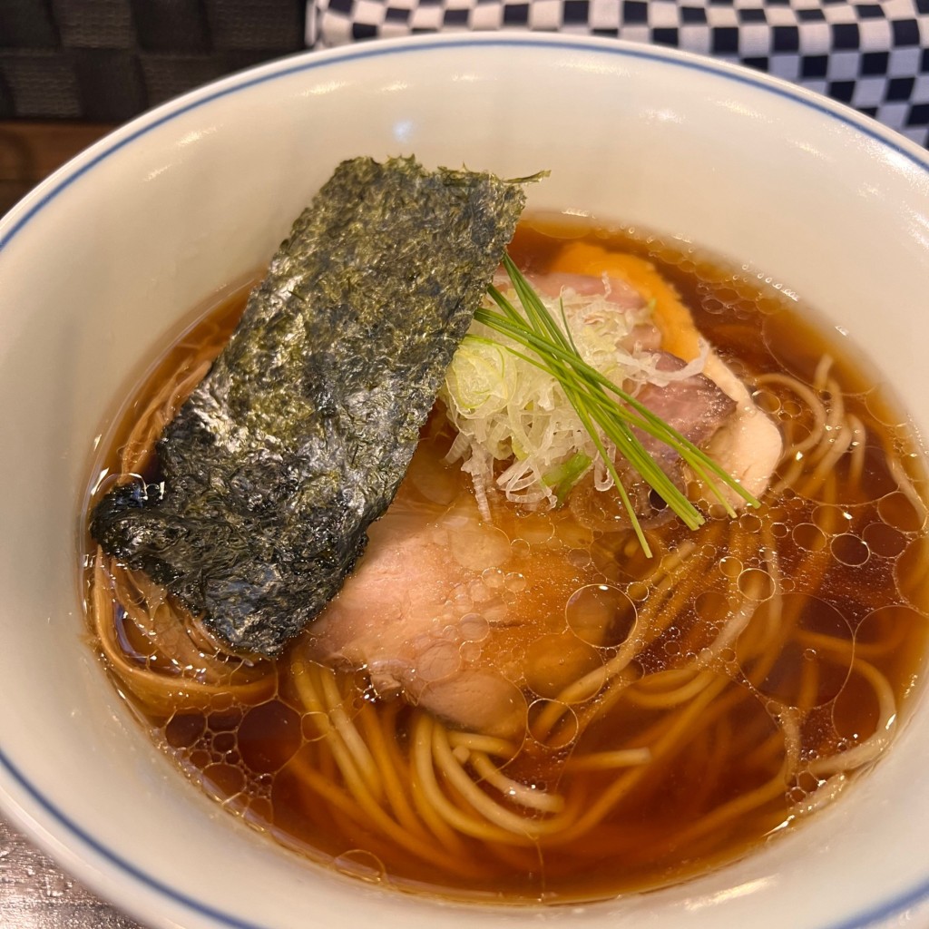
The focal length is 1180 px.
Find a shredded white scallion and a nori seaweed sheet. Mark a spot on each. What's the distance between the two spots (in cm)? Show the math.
Shredded white scallion: pixel (541, 401), depth ≈ 21.8 cm
Nori seaweed sheet: pixel (313, 399), depth ≈ 19.9 cm
Offset across the image ≈ 4.0 cm
Depth offset = 21.8 - 19.9 = 1.9 cm
Straight-line distance = √(offset across the image² + depth offset²) = √(4.0² + 1.9²) = 4.4 cm
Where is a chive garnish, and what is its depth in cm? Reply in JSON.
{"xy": [603, 406], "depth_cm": 21.3}
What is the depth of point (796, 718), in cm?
20.4
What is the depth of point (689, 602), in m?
0.218
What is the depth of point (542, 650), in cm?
21.1
